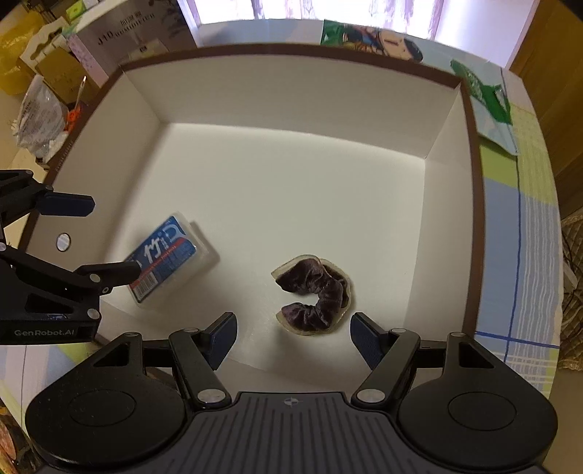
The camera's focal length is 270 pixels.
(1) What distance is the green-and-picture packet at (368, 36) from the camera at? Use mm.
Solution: approx. 225mm
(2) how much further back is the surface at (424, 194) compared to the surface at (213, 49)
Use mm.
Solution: approx. 56mm
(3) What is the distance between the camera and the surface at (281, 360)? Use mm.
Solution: approx. 217mm
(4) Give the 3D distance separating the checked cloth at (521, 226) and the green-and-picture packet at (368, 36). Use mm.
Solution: approx. 272mm
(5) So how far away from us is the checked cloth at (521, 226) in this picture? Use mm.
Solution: approx. 220mm
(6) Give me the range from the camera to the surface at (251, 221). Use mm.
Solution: approx. 255mm
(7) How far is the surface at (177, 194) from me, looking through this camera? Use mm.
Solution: approx. 275mm
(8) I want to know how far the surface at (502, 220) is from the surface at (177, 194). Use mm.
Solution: approx. 355mm
